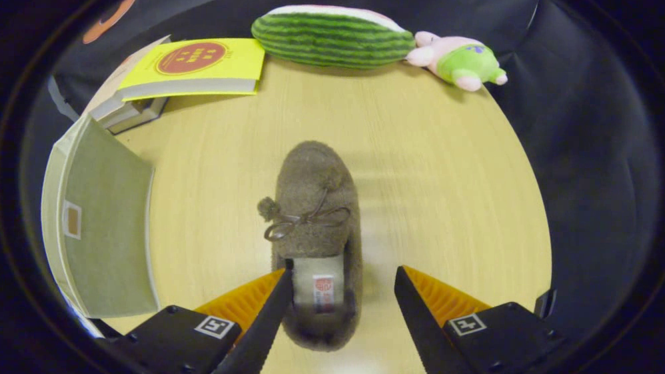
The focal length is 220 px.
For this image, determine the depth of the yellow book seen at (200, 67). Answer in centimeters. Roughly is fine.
25 cm.
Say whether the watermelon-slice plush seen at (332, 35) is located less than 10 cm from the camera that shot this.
No.
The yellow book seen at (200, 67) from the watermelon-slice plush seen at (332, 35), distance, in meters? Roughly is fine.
0.22 m.
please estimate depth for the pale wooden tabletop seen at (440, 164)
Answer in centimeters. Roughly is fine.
28 cm.
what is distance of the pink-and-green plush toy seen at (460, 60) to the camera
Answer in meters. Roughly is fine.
0.25 m.
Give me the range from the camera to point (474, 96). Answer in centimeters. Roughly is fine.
35 cm.
